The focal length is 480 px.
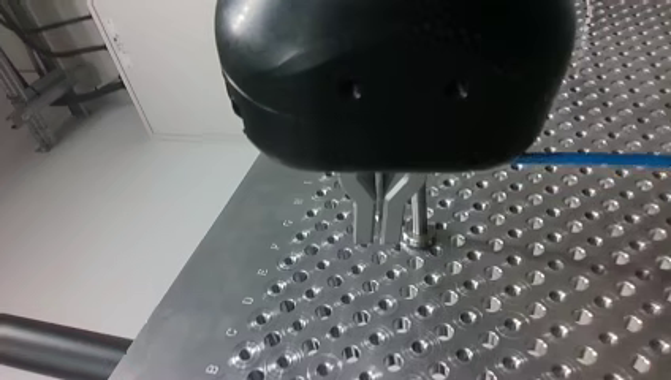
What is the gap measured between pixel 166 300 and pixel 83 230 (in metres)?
1.359

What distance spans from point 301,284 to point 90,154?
1.754 metres

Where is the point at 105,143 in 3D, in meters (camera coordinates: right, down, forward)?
(-0.875, -0.214, 1.804)

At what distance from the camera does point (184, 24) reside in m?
1.394

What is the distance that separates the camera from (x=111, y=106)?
6.633ft

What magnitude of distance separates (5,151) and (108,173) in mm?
554

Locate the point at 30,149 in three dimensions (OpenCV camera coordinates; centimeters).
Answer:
(-118.2, -19.6, 184.7)

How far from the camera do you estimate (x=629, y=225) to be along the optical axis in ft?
0.856

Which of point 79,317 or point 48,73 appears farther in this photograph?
point 48,73

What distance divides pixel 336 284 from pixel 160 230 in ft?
4.098

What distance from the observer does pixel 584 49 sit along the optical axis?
415 millimetres

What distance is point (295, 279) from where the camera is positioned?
0.266m

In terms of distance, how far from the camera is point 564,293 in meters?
0.234

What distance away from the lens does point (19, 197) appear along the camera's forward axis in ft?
5.310

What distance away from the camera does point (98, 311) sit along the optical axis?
3.989 ft

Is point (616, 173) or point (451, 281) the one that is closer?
point (451, 281)

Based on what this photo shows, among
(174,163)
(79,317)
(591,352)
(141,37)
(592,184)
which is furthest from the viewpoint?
(174,163)

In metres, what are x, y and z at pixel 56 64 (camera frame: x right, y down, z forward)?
(-1.069, -0.515, 1.821)

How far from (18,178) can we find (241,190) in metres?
1.746

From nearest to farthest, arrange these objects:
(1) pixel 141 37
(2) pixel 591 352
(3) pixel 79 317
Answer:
(2) pixel 591 352 < (3) pixel 79 317 < (1) pixel 141 37

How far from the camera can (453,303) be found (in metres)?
0.240

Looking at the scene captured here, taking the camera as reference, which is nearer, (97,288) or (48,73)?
(97,288)

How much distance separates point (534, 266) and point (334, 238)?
110 mm
